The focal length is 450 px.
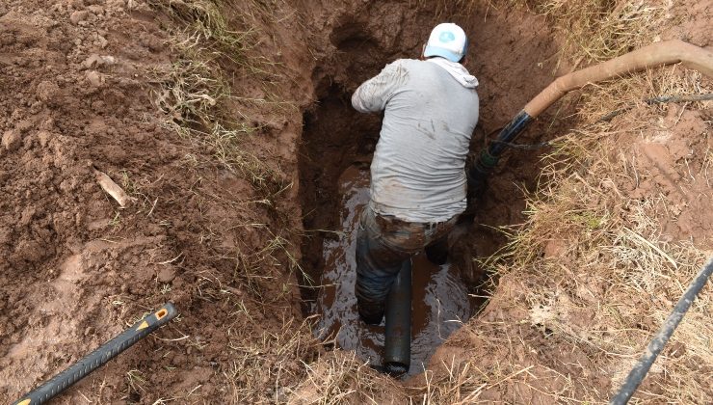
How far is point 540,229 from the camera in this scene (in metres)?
2.48

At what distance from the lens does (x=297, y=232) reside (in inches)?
104

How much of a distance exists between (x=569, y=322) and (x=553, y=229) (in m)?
0.55

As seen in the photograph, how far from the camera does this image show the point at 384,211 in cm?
264

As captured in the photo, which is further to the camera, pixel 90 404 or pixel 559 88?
pixel 559 88

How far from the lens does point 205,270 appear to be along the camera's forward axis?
1938mm

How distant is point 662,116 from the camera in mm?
2318

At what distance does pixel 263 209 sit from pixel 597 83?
2042 millimetres

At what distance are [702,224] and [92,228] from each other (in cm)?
269

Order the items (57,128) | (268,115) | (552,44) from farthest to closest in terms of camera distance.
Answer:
1. (552,44)
2. (268,115)
3. (57,128)

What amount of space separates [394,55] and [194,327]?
8.38ft

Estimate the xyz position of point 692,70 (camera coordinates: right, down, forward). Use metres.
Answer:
(1.72, -0.67, 2.31)

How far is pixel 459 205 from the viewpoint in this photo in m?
2.75

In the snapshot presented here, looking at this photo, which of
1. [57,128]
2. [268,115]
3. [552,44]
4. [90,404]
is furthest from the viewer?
[552,44]

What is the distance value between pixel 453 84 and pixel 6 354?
2340mm

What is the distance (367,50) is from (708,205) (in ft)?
7.92

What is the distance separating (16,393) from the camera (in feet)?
5.06

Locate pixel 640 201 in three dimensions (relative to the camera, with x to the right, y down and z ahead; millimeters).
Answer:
(1392, -7, 2211)

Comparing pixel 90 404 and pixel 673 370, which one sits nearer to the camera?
pixel 90 404

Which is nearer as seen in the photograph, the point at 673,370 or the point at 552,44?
the point at 673,370

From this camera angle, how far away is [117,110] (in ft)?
6.68

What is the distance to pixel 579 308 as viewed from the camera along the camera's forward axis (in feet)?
6.81

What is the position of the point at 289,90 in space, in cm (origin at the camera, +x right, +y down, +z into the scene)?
(-41, -69, 279)
